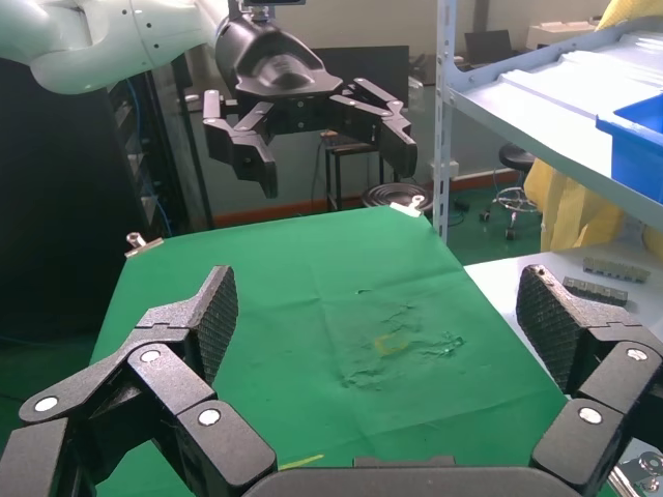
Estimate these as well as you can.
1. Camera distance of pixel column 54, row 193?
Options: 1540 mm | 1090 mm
1540 mm
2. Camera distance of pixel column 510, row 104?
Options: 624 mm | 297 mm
624 mm
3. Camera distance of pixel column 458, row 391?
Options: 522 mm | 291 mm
522 mm
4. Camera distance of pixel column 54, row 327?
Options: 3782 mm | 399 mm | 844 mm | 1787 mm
1787 mm
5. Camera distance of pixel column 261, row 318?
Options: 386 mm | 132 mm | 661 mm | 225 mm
661 mm
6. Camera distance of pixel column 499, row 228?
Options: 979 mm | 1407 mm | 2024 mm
2024 mm
